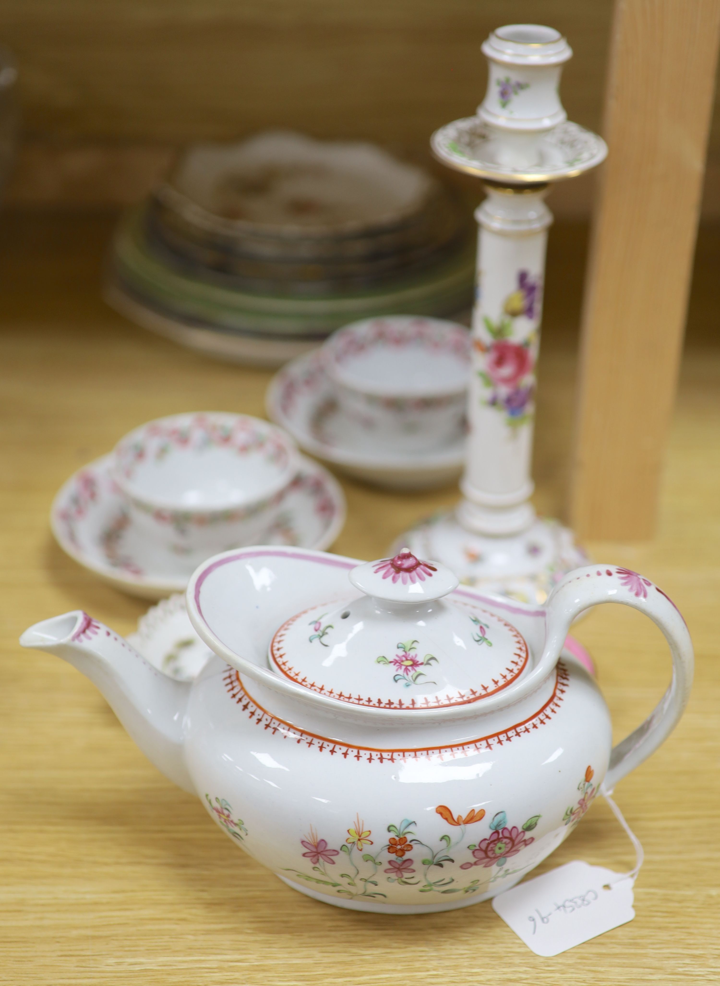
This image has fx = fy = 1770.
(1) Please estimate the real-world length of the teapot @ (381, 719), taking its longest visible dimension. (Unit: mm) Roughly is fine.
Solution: 226 mm
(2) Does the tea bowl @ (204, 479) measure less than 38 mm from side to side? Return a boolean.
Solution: false
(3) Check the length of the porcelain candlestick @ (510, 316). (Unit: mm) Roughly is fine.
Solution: 245 mm
